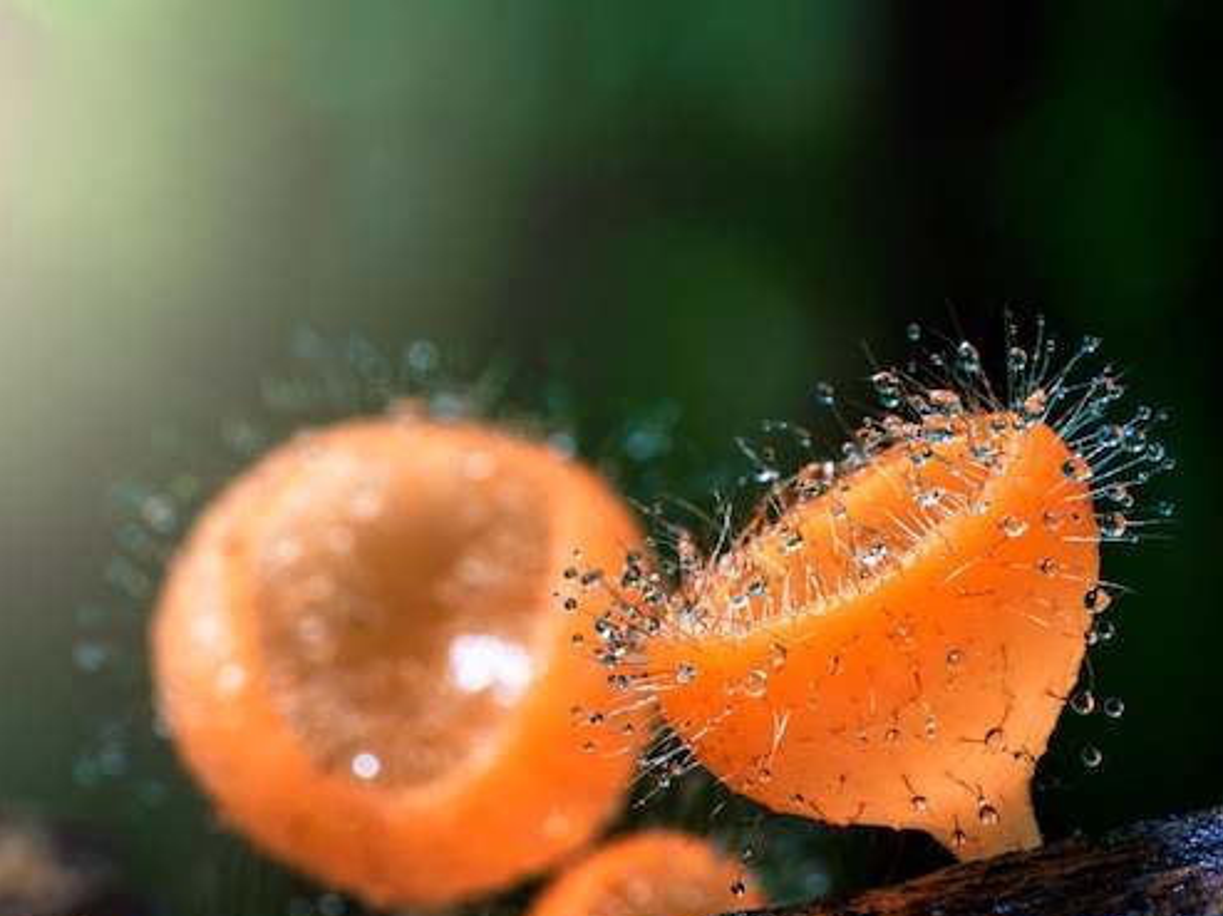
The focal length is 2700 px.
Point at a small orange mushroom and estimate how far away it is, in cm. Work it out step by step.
Location: (904, 609)
Endpoints: (715, 773), (1147, 410)
Size in pixels = sqrt((1147 - 715)^2 + (773 - 410)^2) = 564 px
True size: about 2.0 cm
Distance from the camera = focal length * true size / size in pixels = 2700 * 2.0 / 564 = 9.6 cm
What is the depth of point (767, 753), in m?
0.096
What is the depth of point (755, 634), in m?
0.094
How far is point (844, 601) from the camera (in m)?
0.093
